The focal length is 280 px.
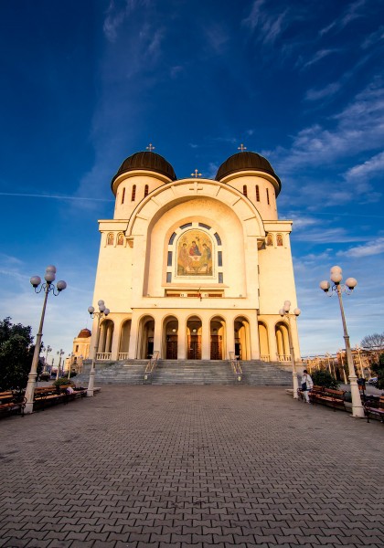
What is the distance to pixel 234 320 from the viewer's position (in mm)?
25844

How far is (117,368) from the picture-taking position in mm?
20938

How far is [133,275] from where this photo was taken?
2716 centimetres

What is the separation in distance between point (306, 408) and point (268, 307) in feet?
63.9

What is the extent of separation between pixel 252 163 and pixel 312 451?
115 ft

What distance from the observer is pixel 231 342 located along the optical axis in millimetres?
24766

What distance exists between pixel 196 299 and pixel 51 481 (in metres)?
22.1

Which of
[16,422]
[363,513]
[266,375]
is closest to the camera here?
[363,513]

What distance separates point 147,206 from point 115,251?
600cm

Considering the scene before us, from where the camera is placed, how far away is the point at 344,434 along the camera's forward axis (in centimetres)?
657

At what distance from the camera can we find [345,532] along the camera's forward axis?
2.71 meters

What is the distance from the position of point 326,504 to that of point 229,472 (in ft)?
4.60

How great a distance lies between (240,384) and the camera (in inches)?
713

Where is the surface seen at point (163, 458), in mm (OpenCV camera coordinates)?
(-487, 3132, 4738)

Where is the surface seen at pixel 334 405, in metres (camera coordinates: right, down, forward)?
(5.09, 4.73, 10.02)

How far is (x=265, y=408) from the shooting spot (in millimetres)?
9648

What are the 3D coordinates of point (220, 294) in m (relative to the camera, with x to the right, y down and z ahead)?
(2.98, 2.13, 28.95)

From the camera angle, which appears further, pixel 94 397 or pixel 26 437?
pixel 94 397

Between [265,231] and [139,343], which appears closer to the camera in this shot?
[139,343]

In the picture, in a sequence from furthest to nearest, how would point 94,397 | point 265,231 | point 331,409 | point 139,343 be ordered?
point 265,231 → point 139,343 → point 94,397 → point 331,409

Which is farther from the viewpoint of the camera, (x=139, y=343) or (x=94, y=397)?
(x=139, y=343)

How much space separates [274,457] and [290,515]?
198 cm

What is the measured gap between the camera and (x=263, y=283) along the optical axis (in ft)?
97.7
